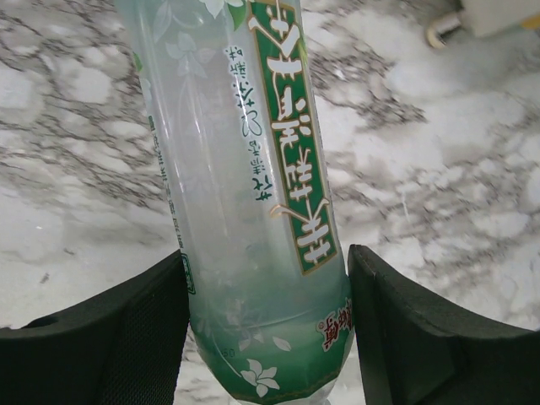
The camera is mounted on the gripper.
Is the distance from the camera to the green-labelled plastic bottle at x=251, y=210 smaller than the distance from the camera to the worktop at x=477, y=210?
yes

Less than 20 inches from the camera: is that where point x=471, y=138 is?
yes

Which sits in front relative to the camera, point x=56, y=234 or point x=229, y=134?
point x=229, y=134

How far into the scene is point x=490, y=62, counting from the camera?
13.0 inches

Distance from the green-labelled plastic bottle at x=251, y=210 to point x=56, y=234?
6.6 inches

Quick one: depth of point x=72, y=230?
8.9 inches

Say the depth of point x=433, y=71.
12.2 inches

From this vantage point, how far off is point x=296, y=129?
4.4 inches

